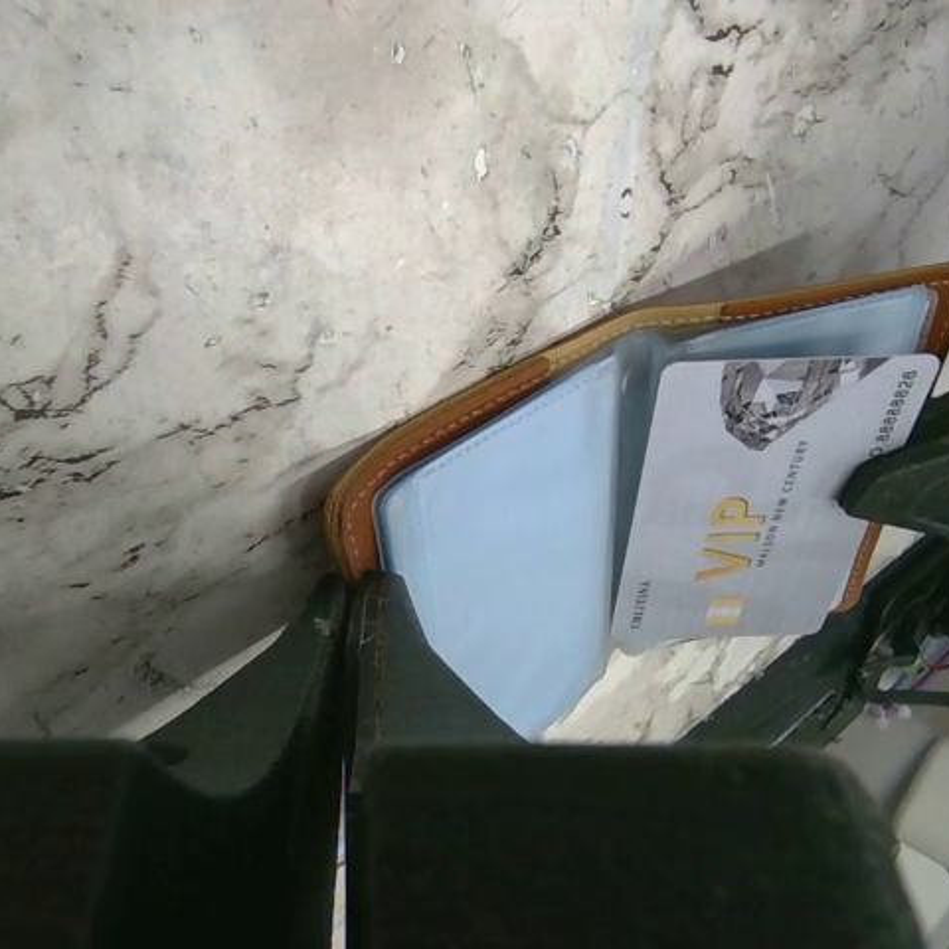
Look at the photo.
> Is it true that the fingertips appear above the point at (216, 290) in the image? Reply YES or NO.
NO
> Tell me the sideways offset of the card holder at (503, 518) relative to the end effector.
right: 1.1 inches
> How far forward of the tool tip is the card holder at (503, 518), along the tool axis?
0.7 inches
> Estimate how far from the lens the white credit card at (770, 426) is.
6.9 inches
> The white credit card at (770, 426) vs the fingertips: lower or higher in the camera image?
higher
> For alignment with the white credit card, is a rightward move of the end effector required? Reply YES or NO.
YES
